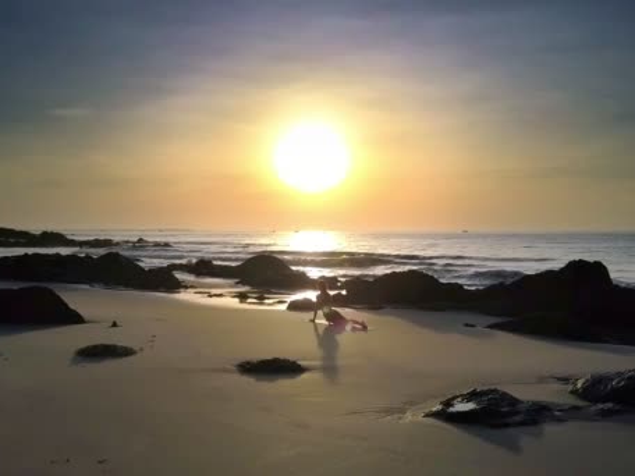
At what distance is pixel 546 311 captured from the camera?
17463 millimetres

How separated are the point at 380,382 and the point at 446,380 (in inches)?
35.9

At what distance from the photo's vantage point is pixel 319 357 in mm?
10508

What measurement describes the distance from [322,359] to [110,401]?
13.0 feet

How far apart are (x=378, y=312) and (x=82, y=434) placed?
13.1 metres

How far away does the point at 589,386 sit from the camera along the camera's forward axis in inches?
300

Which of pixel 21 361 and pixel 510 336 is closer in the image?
pixel 21 361

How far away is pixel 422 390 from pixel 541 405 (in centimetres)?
166

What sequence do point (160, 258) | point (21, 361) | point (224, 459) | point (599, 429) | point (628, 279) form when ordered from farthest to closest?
point (160, 258), point (628, 279), point (21, 361), point (599, 429), point (224, 459)

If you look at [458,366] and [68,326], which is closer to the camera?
[458,366]

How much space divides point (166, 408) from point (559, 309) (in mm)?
13460

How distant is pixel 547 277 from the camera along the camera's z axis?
18756mm

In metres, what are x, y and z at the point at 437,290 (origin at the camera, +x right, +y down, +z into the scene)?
(3.79, 1.64, 20.55)

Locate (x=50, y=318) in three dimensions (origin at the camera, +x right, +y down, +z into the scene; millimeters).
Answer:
(-5359, 1612, 13210)

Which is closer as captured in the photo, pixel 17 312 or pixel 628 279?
pixel 17 312

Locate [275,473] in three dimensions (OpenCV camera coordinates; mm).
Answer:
(-325, 1811, 5026)

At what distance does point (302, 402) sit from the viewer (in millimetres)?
7263

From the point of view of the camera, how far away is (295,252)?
7646 centimetres

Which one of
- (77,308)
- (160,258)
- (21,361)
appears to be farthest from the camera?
(160,258)

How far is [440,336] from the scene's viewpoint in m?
13.5

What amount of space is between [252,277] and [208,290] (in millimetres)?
4426

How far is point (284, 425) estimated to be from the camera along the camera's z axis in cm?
633

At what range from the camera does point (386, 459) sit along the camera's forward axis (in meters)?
5.35
